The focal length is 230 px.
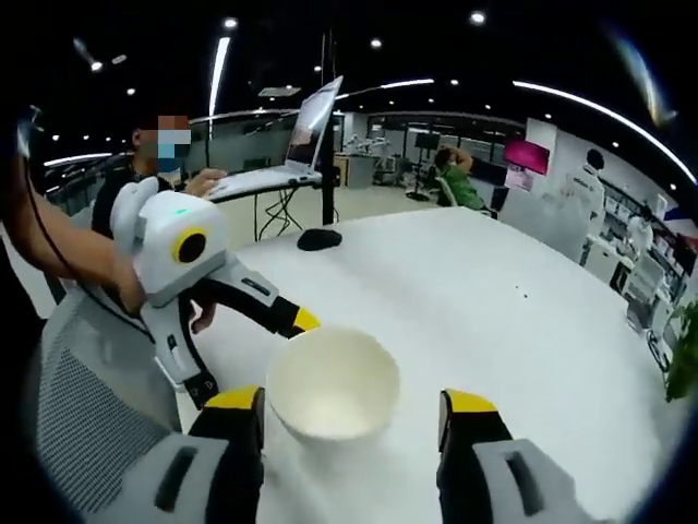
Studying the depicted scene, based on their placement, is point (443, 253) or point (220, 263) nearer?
point (220, 263)

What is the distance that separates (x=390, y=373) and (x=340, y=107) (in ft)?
21.937

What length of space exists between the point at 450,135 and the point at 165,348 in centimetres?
581.9

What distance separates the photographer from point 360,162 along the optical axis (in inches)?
172.92

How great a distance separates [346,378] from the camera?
0.127 meters

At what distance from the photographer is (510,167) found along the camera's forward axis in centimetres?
206.2

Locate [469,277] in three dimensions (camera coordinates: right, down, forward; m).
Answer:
(0.254, -0.006, 0.441)

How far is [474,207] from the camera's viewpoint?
1771 millimetres

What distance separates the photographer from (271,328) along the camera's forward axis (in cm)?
19.4

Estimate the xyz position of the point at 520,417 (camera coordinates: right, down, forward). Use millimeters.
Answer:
(202, 162, 178)

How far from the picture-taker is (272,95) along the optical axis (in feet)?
12.205

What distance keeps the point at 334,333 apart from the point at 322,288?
0.806 feet

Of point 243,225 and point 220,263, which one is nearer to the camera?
point 220,263

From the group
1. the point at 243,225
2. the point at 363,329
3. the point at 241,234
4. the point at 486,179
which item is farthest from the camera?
the point at 486,179

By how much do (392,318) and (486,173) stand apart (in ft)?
14.991

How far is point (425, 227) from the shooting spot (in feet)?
2.246

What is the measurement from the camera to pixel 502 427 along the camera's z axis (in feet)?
0.201

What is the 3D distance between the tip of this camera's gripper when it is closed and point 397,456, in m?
0.117

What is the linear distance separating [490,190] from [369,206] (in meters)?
2.268

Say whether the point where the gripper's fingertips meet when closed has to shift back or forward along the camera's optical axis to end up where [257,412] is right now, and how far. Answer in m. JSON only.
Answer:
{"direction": "back", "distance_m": 0.044}

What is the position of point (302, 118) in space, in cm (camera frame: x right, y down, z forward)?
(-14.7, -50.5, 57.3)

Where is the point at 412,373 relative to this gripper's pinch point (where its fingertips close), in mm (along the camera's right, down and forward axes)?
(62, 54, 119)

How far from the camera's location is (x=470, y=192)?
1764mm

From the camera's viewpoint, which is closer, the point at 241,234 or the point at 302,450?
the point at 302,450

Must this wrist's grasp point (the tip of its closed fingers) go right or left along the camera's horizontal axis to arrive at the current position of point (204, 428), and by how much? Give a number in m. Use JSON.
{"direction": "left", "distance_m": 0.065}

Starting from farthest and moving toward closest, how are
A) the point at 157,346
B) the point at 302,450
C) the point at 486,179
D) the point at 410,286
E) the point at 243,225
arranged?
the point at 486,179 > the point at 243,225 > the point at 410,286 > the point at 302,450 > the point at 157,346

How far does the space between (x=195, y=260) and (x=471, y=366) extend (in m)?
0.316
